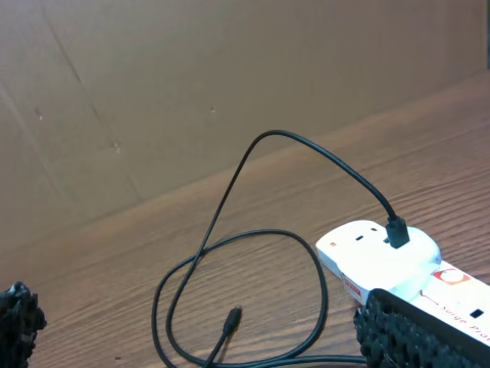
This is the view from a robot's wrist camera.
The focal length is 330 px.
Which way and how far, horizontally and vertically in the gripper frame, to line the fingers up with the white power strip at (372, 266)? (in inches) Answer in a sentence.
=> To center the white power strip at (372, 266) on the tool axis, the gripper moves 4.9 in to the right and 3.4 in down.
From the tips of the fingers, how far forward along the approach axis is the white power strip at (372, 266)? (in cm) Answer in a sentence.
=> Projected onto the approach axis, the distance from the fingertips to the white power strip at (372, 266) comes to 12.7 cm.
